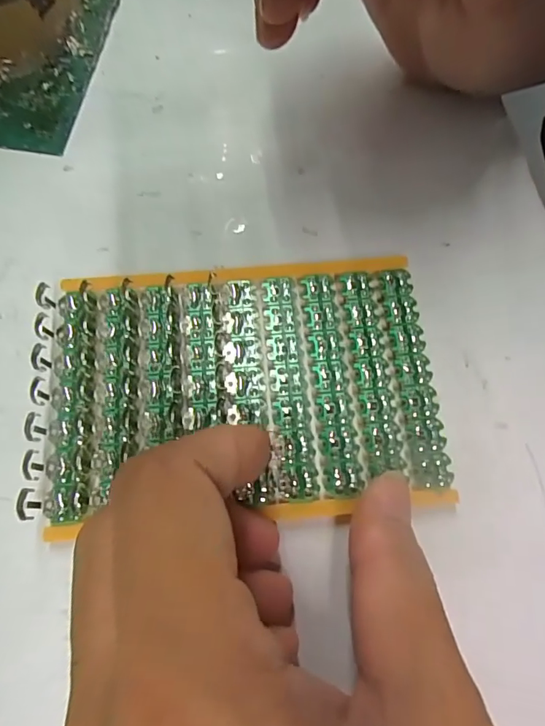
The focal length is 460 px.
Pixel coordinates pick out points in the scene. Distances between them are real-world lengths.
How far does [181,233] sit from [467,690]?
0.516 feet

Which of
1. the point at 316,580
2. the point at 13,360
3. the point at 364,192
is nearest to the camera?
the point at 316,580

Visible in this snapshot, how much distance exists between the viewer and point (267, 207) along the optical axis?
175 millimetres

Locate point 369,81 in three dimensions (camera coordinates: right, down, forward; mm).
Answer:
(43, -126, 204)

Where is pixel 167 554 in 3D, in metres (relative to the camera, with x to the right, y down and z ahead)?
(-0.017, 0.031, 0.074)

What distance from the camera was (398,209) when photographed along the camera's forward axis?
179 millimetres

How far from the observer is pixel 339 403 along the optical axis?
0.146m

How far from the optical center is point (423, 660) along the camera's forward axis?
0.289 ft

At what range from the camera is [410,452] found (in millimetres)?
141

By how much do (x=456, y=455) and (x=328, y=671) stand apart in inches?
2.80

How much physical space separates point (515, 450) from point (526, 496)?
0.014m

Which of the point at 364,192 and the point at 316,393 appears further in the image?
the point at 364,192

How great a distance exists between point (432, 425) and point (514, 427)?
2.9cm

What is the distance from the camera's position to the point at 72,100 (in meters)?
0.190

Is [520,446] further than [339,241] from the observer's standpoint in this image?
No

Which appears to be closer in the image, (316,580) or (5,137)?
(316,580)

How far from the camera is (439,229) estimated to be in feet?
0.572

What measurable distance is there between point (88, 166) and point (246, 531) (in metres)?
0.153

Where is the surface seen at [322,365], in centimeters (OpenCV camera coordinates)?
(1.6, 0.1, 15.0)

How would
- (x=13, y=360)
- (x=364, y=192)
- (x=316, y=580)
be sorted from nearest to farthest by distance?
(x=316, y=580) < (x=13, y=360) < (x=364, y=192)

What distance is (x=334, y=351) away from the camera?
0.152m

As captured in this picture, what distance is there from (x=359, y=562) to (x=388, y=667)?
0.025m

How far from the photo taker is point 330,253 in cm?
17.0
